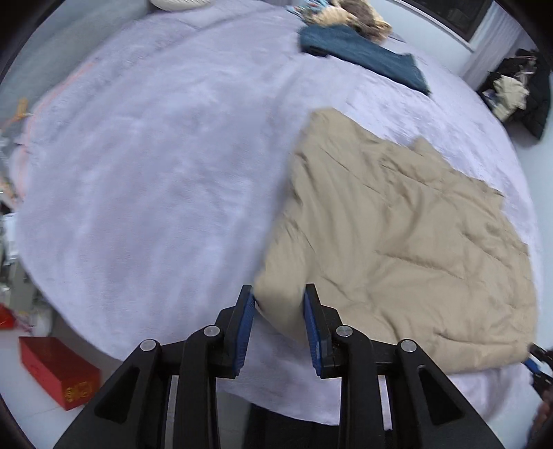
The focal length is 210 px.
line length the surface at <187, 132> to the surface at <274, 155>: 5.6 in
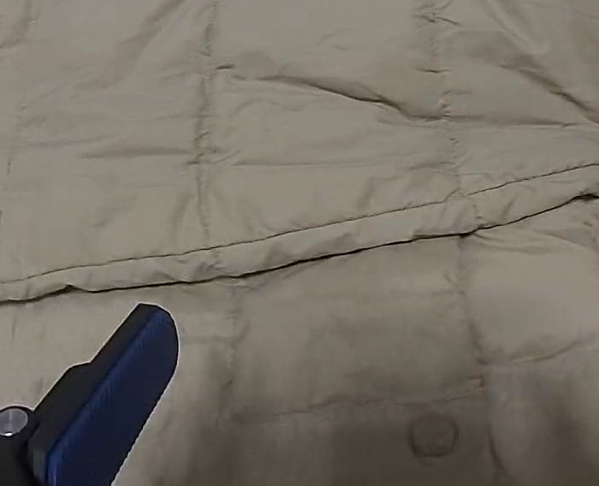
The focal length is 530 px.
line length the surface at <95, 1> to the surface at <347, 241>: 6.8 in
